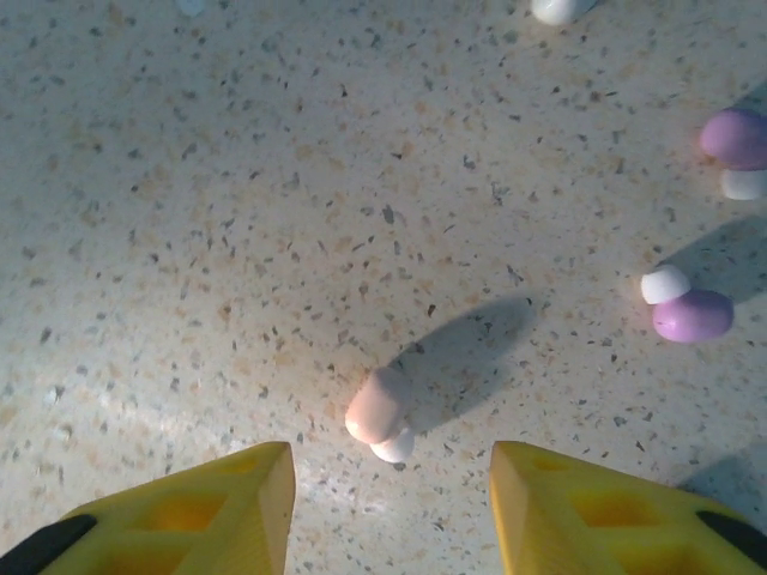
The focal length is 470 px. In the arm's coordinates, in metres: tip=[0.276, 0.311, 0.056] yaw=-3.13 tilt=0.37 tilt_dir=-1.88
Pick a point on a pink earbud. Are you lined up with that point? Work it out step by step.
Pink earbud: at (375, 410)
Spot straight below the gripper: (375, 402)
Error right in the picture: about 0.000 m
Error up in the picture: about -0.002 m
Picture right, in the arm's axes = (cos(yaw), sin(yaw)) = (cos(-3.13), sin(-3.13)) = (-1.000, -0.012)
Picture up, in the arm's axes = (-sin(yaw), cos(yaw)) = (0.012, -1.000)
Move = error right * picture right + error up * picture up = 0.000 * (-1.000, -0.012) + (-0.002) * (0.012, -1.000) = (0.000, 0.002) m
New position = tip + move = (0.276, 0.311) + (0.000, 0.002) = (0.276, 0.313) m
Length of the move = sqrt(0.000^2 + 0.002^2) = 0.002 m
Lined up (within 0.02 m)? 0.002 < 0.02, so yes
